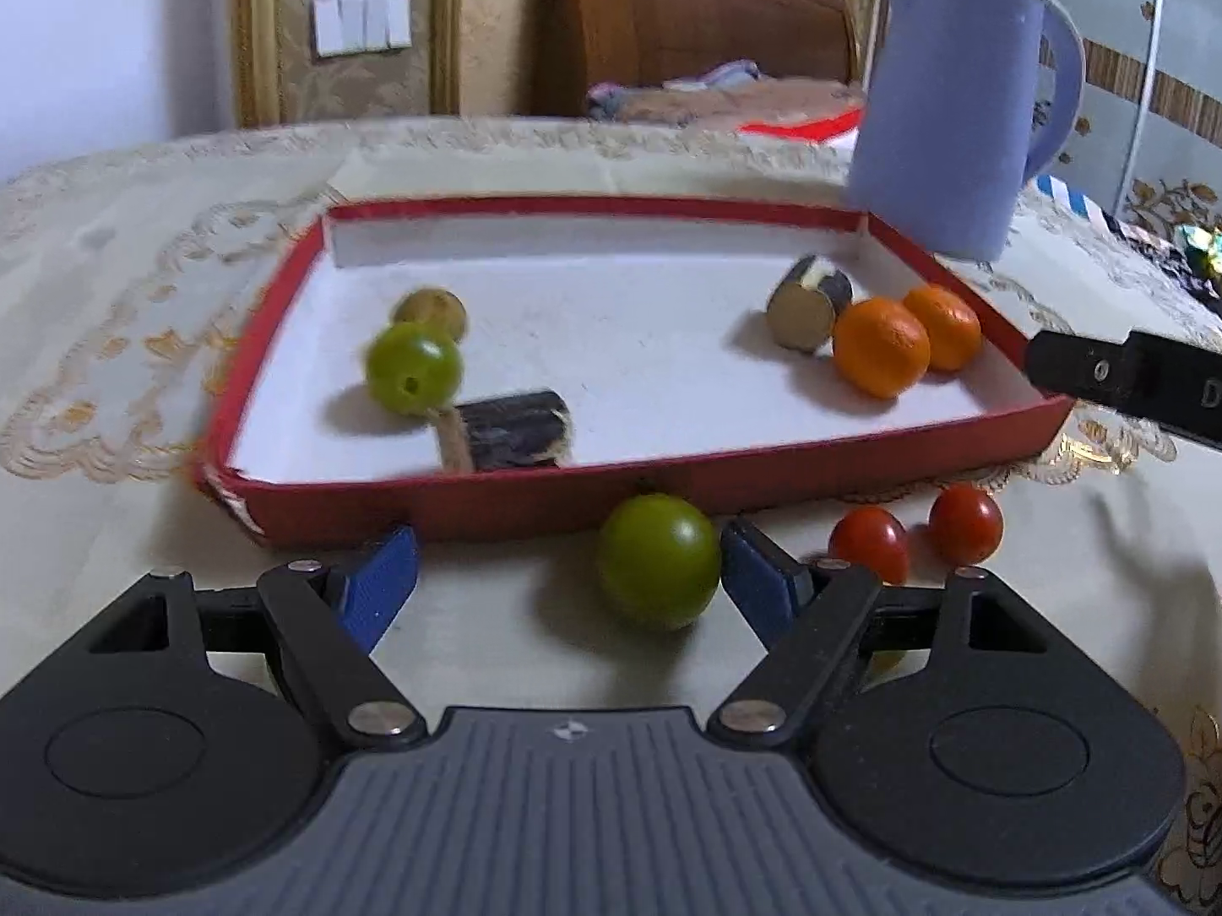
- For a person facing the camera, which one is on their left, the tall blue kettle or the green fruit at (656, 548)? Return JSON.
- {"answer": "the tall blue kettle"}
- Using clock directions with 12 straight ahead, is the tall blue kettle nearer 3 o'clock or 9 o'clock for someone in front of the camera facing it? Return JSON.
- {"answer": "9 o'clock"}
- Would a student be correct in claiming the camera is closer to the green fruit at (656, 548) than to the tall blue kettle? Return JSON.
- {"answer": "yes"}
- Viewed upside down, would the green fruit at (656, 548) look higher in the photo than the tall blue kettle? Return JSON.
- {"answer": "yes"}
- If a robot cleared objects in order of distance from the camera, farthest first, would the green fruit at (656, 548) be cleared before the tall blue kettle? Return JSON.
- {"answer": "no"}
